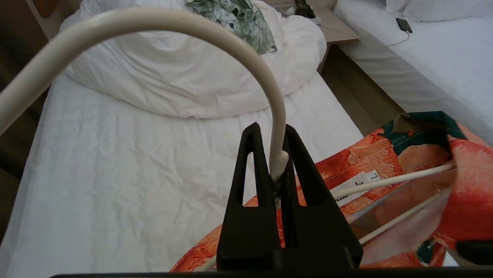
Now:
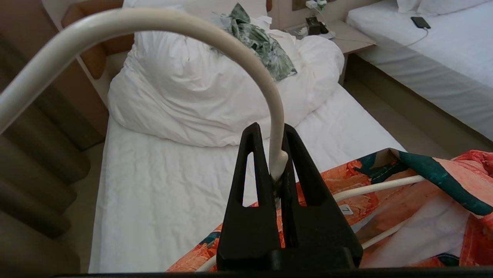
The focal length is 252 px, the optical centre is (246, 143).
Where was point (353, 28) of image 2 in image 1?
[340, 18]
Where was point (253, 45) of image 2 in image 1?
[234, 10]
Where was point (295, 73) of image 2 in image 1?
[274, 50]
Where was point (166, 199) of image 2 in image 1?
[112, 167]
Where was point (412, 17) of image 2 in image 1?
[397, 19]
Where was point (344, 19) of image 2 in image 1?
[333, 7]
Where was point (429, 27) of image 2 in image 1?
[411, 31]
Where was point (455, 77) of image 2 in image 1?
[426, 85]
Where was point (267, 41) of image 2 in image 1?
[250, 9]
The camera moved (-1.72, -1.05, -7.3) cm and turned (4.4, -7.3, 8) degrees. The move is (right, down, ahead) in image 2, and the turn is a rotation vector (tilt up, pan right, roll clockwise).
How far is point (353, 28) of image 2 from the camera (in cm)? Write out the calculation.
Same point in image 1: (340, 18)
Lens distortion: small
Corrected for the turn = (340, 18) rotated by (-4.4, 7.3, -8) degrees = (356, 21)
Parallax in y = 21 - 28 = -7 px, too small to triangulate
Depth ~ 188.6 cm
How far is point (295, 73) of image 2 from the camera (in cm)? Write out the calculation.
Same point in image 1: (274, 50)
Lens distortion: small
Corrected for the turn = (274, 50) rotated by (-4.4, 7.3, -8) degrees = (294, 65)
Parallax in y = 65 - 73 = -8 px, too small to triangulate
Depth ~ 102.5 cm
